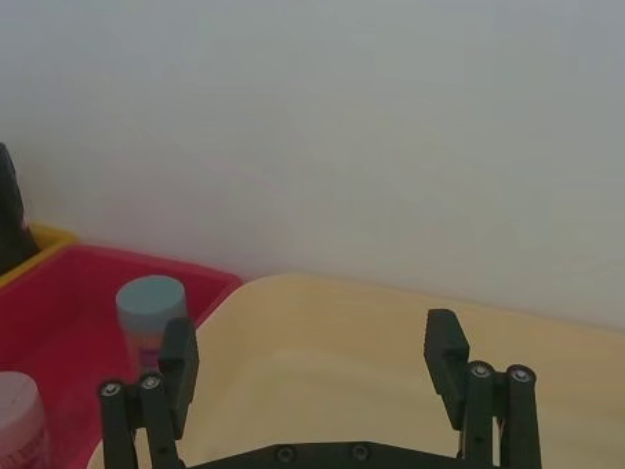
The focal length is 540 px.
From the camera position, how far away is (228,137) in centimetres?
42.2

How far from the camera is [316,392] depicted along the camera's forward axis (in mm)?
417

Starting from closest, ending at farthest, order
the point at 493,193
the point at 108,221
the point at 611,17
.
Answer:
the point at 611,17 < the point at 493,193 < the point at 108,221

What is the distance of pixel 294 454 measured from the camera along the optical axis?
114mm

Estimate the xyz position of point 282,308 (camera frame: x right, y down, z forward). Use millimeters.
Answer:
(-25, 59, 433)

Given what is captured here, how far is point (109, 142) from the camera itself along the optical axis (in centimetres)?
46.4

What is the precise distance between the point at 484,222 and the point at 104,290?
1.085 feet

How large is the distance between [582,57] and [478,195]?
0.342 ft

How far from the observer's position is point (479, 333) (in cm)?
40.0

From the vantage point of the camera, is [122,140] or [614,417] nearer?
[614,417]

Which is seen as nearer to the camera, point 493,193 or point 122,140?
point 493,193

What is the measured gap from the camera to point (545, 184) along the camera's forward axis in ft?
1.151

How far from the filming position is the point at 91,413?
39.6 cm

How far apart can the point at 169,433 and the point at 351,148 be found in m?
0.285

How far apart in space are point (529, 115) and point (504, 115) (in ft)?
0.047

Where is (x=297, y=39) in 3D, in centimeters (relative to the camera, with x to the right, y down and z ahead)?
(-1.1, -13.3, 36.7)

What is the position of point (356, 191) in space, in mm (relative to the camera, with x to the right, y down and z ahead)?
(32, -32, 403)

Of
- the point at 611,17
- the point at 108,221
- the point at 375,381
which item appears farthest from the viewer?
the point at 108,221

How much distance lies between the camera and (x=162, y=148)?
44.8cm

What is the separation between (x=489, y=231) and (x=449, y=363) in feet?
0.784

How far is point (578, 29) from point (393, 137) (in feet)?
0.410

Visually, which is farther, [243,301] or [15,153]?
[15,153]

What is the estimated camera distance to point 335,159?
0.398 meters
